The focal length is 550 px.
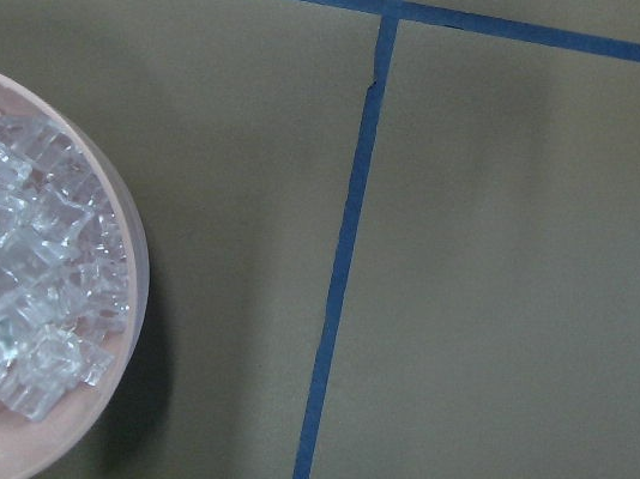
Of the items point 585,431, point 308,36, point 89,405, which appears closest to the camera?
point 89,405

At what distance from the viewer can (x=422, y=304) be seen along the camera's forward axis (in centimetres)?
33.3

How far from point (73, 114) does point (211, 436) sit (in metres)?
0.213

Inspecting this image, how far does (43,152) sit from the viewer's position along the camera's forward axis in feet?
0.919

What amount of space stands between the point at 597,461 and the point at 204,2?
1.186 ft

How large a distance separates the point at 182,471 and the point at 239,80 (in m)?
0.242

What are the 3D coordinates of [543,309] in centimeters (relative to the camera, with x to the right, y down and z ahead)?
(13.3, 4.2, 33.1)

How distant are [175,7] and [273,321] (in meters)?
0.195

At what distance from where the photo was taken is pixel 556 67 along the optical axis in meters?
0.314

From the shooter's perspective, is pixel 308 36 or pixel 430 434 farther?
pixel 430 434

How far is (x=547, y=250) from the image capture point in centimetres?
32.7

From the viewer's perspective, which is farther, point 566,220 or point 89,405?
point 566,220

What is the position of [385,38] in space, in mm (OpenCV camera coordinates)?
(38, -116, 316)

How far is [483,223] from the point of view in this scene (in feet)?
1.070

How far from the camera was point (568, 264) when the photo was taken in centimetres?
32.7

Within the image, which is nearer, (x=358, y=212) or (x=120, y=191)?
(x=120, y=191)

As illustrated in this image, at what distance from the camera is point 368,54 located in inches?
12.50

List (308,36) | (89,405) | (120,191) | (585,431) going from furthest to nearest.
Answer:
1. (585,431)
2. (308,36)
3. (89,405)
4. (120,191)

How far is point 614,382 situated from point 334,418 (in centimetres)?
16.9

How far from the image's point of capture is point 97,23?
0.322m

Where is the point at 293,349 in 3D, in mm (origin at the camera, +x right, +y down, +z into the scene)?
(-16, 67, 340)

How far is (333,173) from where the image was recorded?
32.6cm

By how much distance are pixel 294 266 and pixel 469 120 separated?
13.4cm
